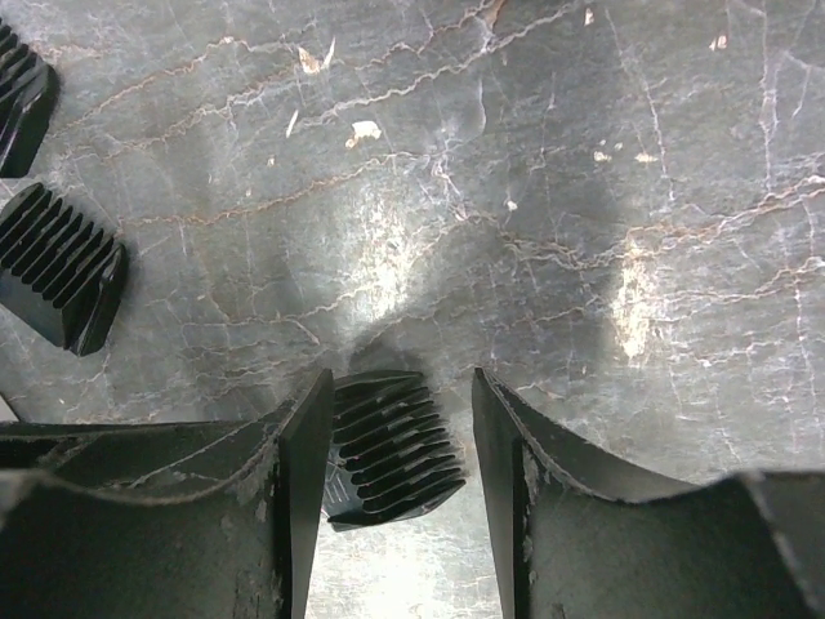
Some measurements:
From this camera angle, which side of the black comb guard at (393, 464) should you avoid searching to find the thin black comb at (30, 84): left or right?
=> right
If every pixel's y is replaced by the image height minus y, which side of the thin black comb does the black comb guard land on, right or left?
=> right
Pulling a blind down over this picture from the top, which disappears first: the thin black comb or the black comb guard?
=> the thin black comb
If the photo is cropped starting at the upper edge, would the black comb guard be removed before the thin black comb?
=> no
